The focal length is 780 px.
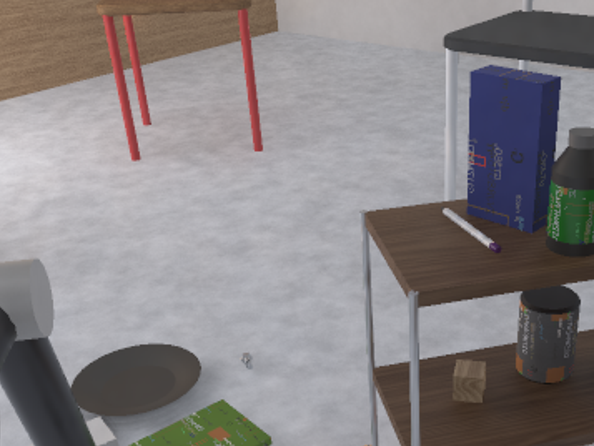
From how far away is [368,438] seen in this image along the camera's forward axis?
124.5 cm

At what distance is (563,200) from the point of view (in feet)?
2.503

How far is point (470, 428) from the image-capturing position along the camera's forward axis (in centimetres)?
88.1

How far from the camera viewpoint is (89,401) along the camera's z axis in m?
1.394

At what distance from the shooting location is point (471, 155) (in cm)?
86.5

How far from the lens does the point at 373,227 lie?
88.4cm

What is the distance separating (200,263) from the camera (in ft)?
6.195

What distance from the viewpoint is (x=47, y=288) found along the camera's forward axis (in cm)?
80.4
